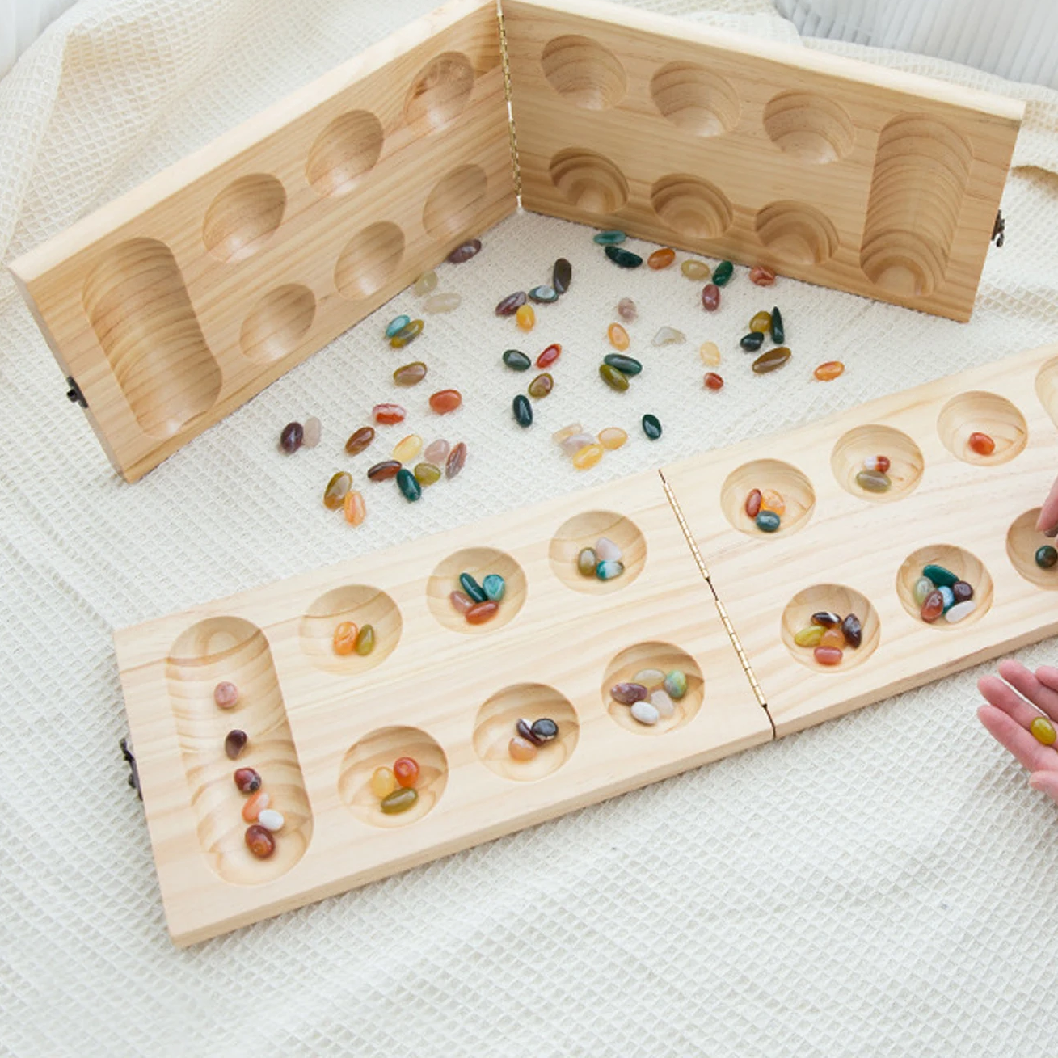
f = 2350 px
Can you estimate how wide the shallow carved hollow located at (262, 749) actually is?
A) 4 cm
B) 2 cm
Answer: A
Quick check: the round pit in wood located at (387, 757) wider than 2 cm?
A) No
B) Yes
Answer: B
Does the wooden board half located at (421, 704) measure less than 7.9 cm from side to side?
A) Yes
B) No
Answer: B
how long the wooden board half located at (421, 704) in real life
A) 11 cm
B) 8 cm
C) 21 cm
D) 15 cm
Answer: C
